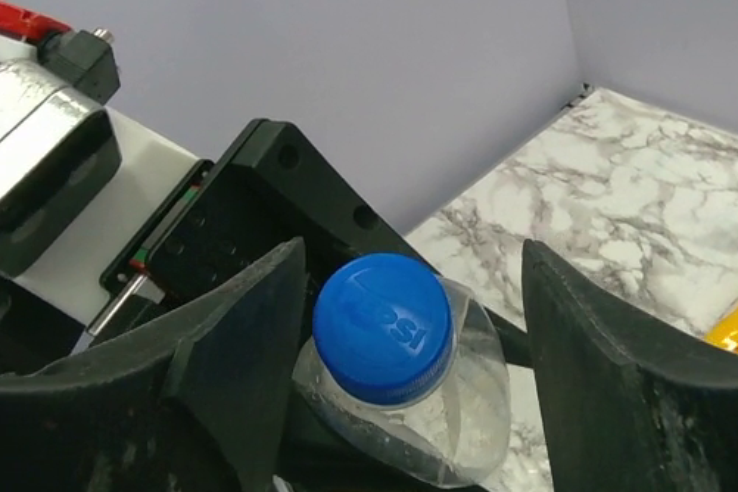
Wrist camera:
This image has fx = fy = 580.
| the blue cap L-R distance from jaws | 0.5 centimeters left. |
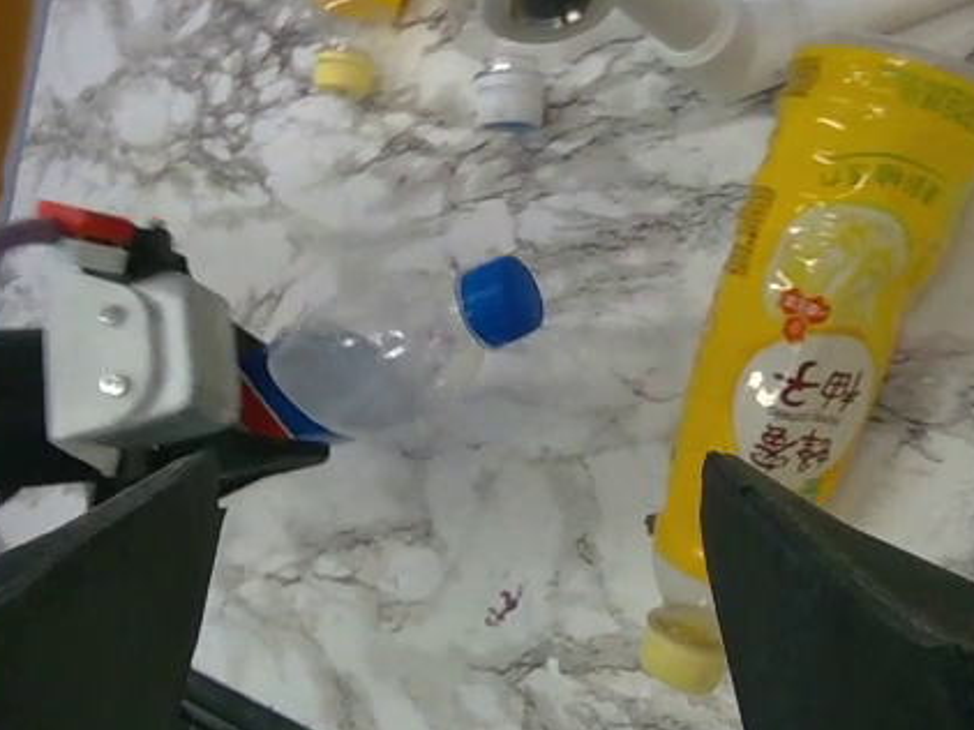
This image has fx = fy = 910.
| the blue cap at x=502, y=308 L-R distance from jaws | 1.0 centimeters right. |
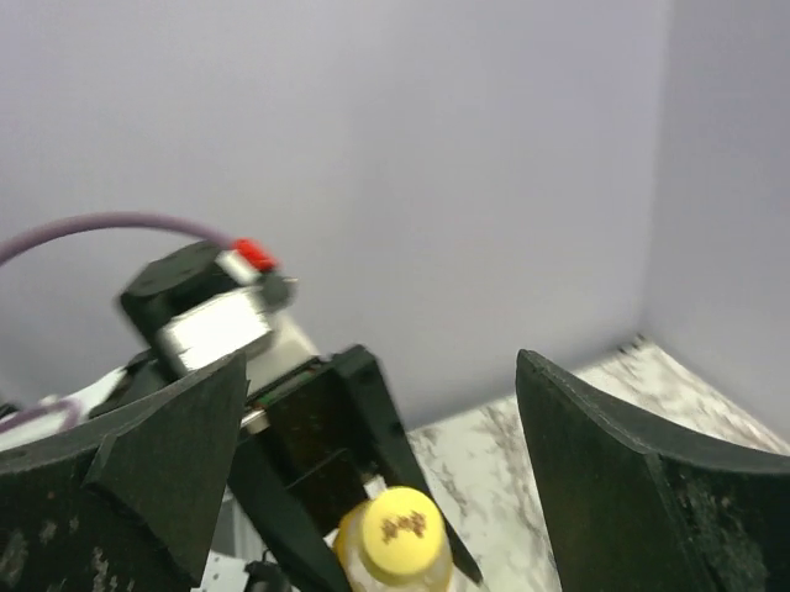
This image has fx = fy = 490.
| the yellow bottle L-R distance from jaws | 0.3 centimeters right. |
